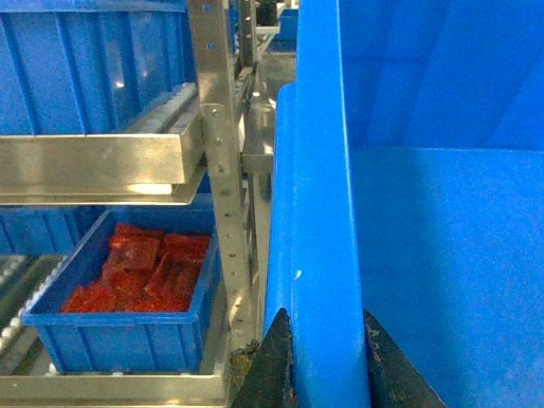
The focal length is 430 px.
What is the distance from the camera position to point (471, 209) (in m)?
0.292

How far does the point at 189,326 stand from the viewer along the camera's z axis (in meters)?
0.826

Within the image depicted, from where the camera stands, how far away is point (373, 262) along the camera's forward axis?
10.62 inches

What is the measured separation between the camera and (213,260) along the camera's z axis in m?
0.984

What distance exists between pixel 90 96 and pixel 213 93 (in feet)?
0.598

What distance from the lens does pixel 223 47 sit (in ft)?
2.019

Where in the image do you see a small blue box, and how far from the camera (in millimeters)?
(129,336), 838 millimeters

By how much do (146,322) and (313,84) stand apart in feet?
2.541

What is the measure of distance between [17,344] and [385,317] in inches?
38.81

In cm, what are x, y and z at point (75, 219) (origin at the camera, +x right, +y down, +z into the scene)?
(-55.0, 4.4, 121.4)

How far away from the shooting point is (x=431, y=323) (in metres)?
0.245

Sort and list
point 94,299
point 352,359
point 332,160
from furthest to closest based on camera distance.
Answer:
point 94,299 > point 332,160 > point 352,359

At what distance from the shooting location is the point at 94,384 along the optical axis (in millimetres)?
867

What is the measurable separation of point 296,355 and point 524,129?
29.7 centimetres

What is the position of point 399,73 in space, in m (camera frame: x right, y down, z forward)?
(0.077, -0.079, 0.261)

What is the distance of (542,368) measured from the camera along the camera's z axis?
0.753 ft

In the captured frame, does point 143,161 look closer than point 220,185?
Yes

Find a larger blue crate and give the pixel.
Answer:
(44, 72)

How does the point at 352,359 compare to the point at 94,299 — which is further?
the point at 94,299
